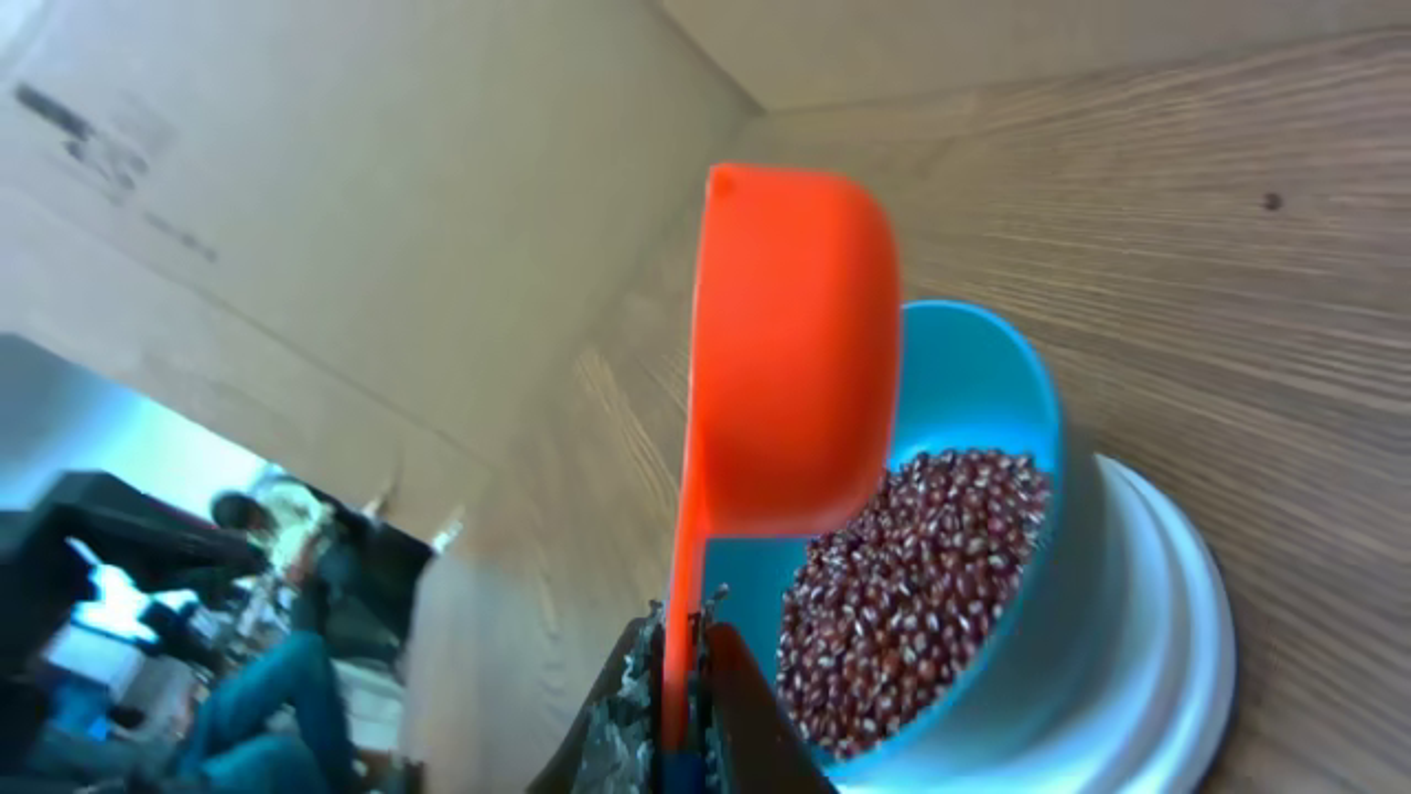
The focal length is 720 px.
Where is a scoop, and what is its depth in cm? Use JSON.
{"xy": [796, 331], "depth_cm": 9.5}
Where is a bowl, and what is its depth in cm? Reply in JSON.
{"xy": [1004, 387], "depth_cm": 25.3}
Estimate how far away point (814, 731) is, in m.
0.244
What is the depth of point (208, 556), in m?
0.306
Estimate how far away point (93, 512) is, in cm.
29.1
